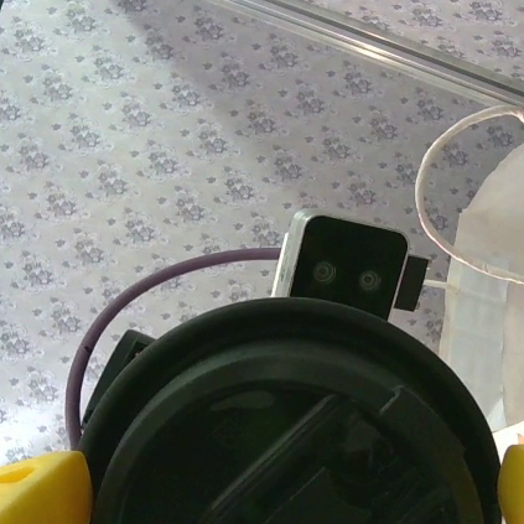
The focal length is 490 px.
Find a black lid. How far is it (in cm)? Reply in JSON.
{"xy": [286, 441], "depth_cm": 8.6}
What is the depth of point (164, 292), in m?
0.763
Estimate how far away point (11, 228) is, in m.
0.779
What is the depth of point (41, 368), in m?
0.775
